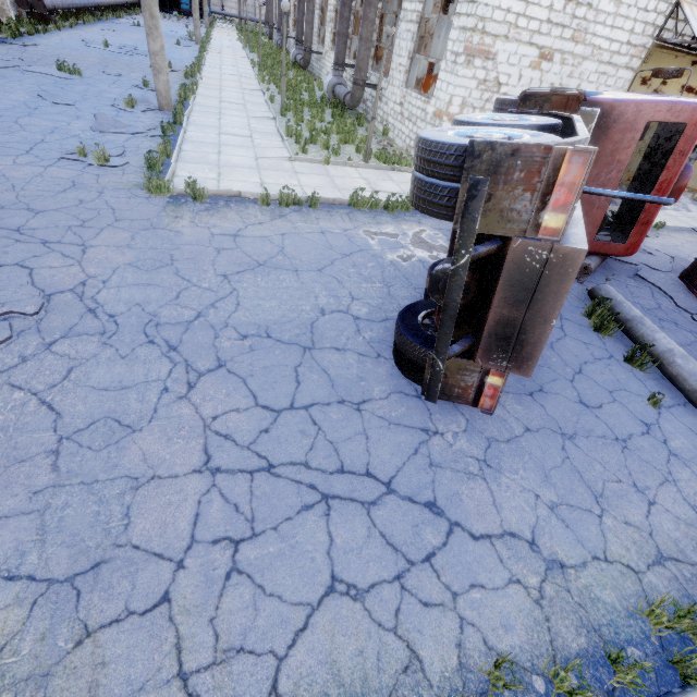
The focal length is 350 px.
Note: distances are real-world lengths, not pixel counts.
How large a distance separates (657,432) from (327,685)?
4.88 meters

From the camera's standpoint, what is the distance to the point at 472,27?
9.64 m

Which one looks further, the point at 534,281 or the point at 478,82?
the point at 478,82

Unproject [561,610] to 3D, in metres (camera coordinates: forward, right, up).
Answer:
(2.88, 1.76, -2.16)

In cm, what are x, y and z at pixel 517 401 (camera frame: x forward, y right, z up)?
(457, 222, -69)

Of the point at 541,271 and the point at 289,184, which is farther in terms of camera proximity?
the point at 289,184

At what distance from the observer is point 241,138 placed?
36.8 feet

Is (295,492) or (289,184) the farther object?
(289,184)

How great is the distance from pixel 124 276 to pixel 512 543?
5921mm

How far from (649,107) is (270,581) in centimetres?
924

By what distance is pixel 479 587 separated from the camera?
2904 mm

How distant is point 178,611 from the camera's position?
2.48 m

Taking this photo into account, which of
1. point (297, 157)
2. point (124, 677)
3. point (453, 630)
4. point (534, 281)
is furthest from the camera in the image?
point (297, 157)

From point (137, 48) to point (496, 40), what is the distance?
903 inches

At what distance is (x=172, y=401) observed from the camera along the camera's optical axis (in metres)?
3.72

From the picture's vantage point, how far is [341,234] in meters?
7.32

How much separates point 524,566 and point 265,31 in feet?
204

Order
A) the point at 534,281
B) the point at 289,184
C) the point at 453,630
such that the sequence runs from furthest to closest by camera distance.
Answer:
the point at 289,184 → the point at 534,281 → the point at 453,630

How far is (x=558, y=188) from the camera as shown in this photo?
2.64m

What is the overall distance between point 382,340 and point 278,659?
3.60 m

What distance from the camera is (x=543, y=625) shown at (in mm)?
2779

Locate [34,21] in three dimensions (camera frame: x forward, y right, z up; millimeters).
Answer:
(21562, -19440, 20249)

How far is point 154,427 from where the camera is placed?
3.47m
